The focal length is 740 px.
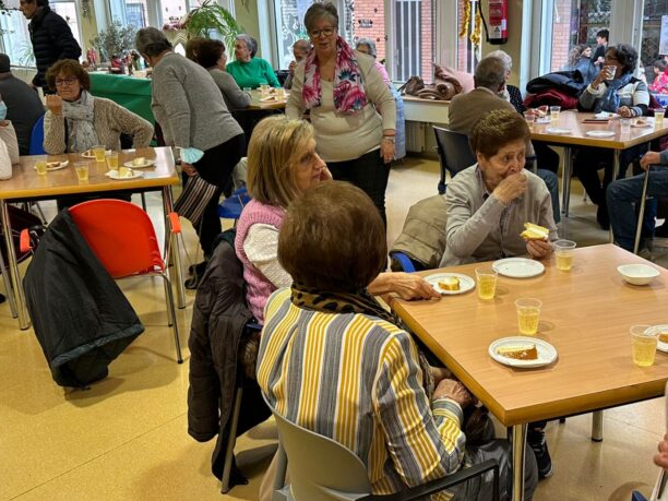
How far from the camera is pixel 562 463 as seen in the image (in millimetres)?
2542

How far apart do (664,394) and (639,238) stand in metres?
2.91

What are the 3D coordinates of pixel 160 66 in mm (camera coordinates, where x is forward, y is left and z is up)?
(4285, 980, 1050)

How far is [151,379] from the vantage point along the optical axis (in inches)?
131

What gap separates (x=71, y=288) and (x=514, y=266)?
5.84 feet

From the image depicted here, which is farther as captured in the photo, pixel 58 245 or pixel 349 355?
pixel 58 245

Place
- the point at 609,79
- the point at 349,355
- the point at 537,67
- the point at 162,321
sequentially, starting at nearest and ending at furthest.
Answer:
the point at 349,355 → the point at 162,321 → the point at 609,79 → the point at 537,67

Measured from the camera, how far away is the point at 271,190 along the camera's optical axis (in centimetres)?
233

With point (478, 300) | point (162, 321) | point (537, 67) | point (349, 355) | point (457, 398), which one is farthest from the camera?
point (537, 67)

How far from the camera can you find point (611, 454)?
8.44 feet

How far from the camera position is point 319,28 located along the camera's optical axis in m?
3.83

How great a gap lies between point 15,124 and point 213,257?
3.35 m

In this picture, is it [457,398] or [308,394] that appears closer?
[308,394]

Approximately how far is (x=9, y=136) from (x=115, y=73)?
4701 mm

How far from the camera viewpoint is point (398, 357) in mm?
1384

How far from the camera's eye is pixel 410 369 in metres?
1.41

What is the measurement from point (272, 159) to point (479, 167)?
752 millimetres

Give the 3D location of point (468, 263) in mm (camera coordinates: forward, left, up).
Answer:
(2541, -465, -45)

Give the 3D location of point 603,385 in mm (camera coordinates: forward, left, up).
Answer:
(1579, -581, -292)

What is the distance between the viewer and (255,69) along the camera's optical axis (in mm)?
7257

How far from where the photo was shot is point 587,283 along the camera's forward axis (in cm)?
218

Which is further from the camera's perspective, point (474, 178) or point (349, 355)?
point (474, 178)

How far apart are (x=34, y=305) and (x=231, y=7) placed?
664cm
